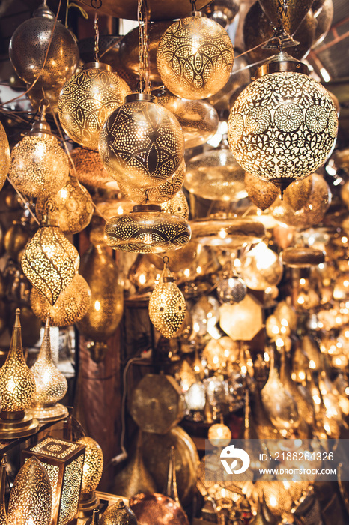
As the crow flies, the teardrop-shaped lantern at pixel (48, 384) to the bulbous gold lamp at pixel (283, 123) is 4 feet.
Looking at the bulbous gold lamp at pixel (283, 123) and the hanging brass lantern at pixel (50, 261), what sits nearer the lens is the bulbous gold lamp.
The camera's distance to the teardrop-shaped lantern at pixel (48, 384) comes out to 6 feet.
